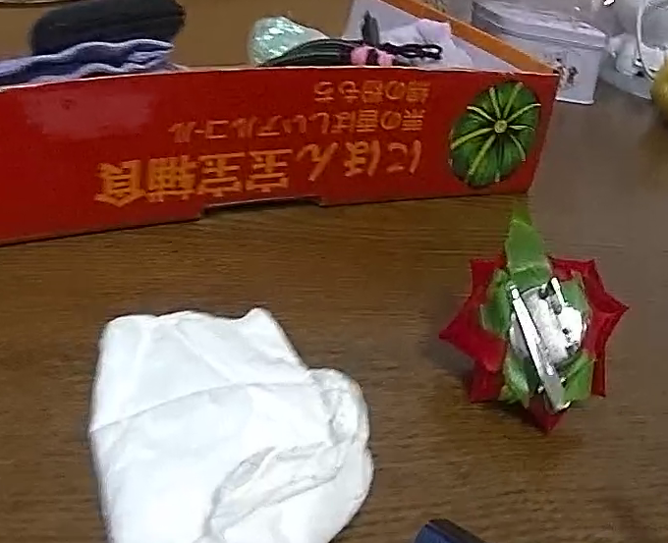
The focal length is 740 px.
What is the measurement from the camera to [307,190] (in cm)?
33.9

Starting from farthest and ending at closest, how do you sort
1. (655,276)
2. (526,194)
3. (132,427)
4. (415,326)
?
(526,194)
(655,276)
(415,326)
(132,427)

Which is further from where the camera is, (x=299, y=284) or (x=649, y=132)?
(x=649, y=132)

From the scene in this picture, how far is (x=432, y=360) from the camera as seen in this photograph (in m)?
0.260

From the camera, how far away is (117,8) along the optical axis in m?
0.303

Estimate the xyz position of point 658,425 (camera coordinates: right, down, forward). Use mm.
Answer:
(123, 53, 250)

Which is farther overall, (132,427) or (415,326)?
(415,326)

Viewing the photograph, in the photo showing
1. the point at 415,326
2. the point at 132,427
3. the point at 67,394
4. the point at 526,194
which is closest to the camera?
the point at 132,427

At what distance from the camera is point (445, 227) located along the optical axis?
0.352 m

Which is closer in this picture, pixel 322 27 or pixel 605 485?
pixel 605 485

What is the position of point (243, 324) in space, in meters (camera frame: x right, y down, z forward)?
(-0.031, 0.018, 0.246)

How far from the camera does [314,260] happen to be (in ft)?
1.007

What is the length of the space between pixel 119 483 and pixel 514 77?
275 mm

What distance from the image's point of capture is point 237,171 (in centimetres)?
31.5

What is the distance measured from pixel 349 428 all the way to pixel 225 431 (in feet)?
0.119

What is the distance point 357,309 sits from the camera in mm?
281

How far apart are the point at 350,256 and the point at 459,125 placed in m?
0.095

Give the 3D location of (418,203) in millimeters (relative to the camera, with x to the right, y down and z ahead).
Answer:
(43, -34, 367)

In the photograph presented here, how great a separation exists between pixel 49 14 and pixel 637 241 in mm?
317

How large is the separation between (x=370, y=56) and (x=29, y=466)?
26.0 centimetres

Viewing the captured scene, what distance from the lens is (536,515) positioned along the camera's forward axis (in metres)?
0.206

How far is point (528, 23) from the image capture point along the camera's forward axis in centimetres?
55.1

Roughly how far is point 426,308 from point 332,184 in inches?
3.33
